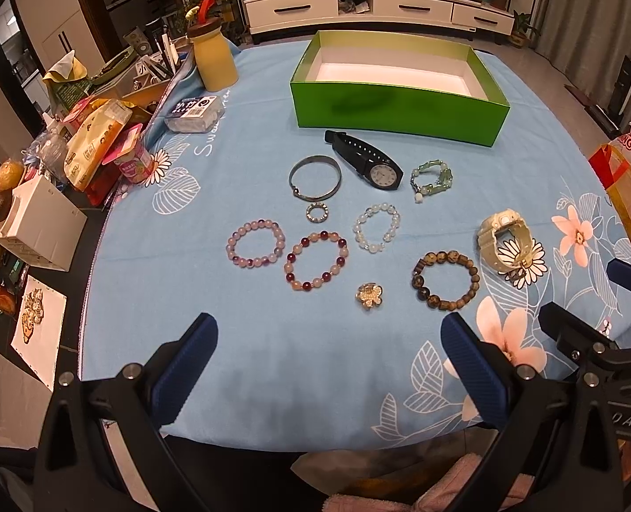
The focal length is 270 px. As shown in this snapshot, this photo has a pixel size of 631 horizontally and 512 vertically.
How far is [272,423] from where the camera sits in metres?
0.196

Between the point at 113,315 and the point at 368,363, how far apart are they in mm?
281

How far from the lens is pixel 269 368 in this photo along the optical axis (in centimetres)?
21.7

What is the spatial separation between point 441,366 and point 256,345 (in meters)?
0.161

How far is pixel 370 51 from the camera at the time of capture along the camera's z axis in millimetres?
371

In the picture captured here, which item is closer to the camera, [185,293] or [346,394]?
[346,394]

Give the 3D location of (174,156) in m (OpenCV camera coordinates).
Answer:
(-0.210, -0.143, 0.341)

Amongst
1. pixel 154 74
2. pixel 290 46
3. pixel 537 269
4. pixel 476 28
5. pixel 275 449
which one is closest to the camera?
pixel 275 449

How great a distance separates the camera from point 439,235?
0.251 meters

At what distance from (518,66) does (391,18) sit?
3.378 feet

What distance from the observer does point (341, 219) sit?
27.0cm

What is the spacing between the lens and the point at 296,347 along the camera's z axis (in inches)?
8.75

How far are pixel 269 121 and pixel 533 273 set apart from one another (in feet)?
1.282

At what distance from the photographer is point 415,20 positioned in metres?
1.261

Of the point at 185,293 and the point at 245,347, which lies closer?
the point at 245,347

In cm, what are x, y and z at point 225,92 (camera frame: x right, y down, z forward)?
(-16.5, -28.7, 40.2)

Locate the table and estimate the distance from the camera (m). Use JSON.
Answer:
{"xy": [284, 354], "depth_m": 0.221}

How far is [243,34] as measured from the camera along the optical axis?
140.8cm

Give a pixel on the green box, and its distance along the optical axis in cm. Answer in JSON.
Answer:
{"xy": [399, 107], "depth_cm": 27.7}
